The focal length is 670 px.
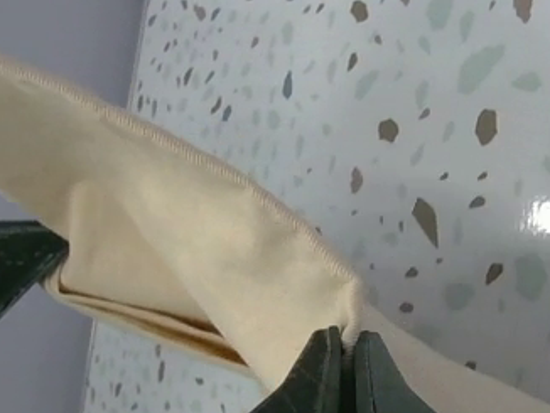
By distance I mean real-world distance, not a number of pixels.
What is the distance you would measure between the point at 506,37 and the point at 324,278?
0.24m

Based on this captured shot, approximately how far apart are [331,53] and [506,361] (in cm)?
24.9

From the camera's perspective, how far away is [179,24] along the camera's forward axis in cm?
68.1

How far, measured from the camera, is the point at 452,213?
35.0 cm

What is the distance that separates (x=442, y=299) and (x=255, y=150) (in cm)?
23.0

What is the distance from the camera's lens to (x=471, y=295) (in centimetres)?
33.2

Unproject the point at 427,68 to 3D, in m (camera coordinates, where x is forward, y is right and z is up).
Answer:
(0.383, 0.088, 0.079)

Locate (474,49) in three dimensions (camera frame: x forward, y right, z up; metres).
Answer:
(0.354, 0.107, 0.084)

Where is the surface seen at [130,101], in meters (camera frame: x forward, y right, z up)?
(0.772, -0.157, 0.114)

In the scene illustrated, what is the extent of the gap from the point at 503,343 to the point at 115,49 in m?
0.66

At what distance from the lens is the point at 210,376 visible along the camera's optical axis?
21.41 inches

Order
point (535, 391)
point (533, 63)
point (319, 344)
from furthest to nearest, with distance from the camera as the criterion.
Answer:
point (533, 63), point (535, 391), point (319, 344)

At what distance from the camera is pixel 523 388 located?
29.7cm

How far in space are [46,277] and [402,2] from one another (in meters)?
0.26

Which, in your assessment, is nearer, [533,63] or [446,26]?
[533,63]

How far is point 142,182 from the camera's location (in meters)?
0.19

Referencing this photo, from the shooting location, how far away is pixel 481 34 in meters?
0.35

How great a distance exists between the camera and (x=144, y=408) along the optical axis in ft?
2.11

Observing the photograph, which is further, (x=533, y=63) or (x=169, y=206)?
(x=533, y=63)

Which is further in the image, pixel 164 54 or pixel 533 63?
pixel 164 54

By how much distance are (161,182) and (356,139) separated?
25.8cm

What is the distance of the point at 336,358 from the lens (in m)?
0.12

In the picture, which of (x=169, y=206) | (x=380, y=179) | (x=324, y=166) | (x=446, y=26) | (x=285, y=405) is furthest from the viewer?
(x=324, y=166)
